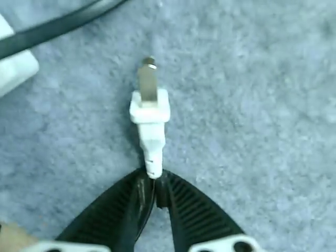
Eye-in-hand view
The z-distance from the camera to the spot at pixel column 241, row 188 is 12 cm.
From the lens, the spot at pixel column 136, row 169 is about 11 cm away.
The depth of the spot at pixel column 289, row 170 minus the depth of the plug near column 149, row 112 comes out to 3 cm.
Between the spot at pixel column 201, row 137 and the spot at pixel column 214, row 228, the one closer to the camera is the spot at pixel column 214, row 228.
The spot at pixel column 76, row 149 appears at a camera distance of 11 cm.
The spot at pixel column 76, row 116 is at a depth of 10 cm.
